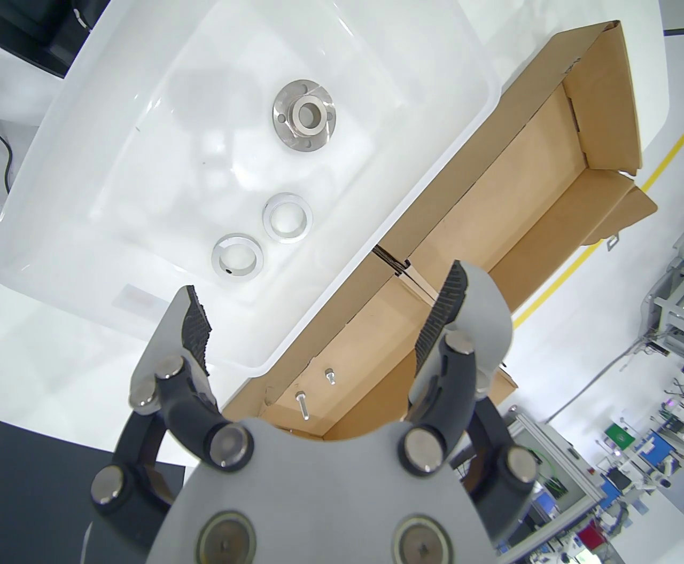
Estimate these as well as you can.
Q1. In this image, is the shorter fastener at pixel (331, 376) over 0.2m away from the camera? Yes or no?
A1. Yes.

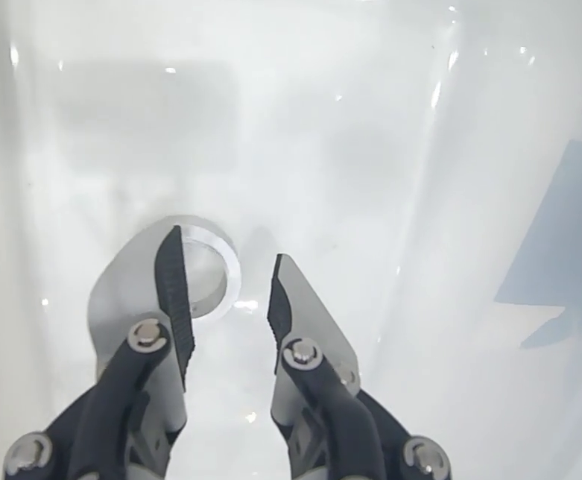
Q2. In this image, is the surface at (416, 50) over 0.07m away from the camera? Yes or no?
A2. Yes.

